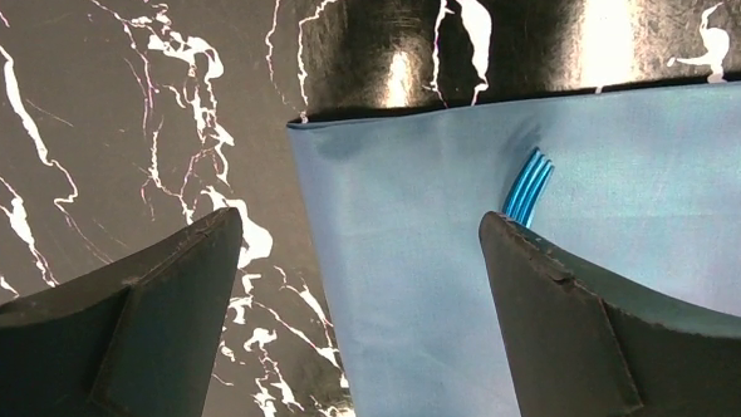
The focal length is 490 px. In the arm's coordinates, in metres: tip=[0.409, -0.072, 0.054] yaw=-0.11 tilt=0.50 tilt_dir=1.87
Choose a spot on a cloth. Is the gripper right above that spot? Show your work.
Cloth: at (657, 194)
Where the gripper would land: (385, 170)
Error right in the picture ≈ 0.095 m
Error up in the picture ≈ 0.001 m
Picture right, in the arm's axes = (cos(yaw), sin(yaw)) = (cos(-0.11), sin(-0.11)) = (0.994, -0.110)
Picture up, in the arm's axes = (-sin(yaw), cos(yaw)) = (0.110, 0.994)
Move = error right × picture right + error up × picture up = 0.095 × (0.994, -0.110) + 0.001 × (0.110, 0.994) = (0.095, -0.009) m
Target = tip + move = (0.409, -0.072) + (0.095, -0.009) = (0.504, -0.081) m
Distance to move = √(0.095² + (-0.009)²) = 0.095 m
Lined up (within 0.02 m)? 0.095 ≥ 0.02, so no
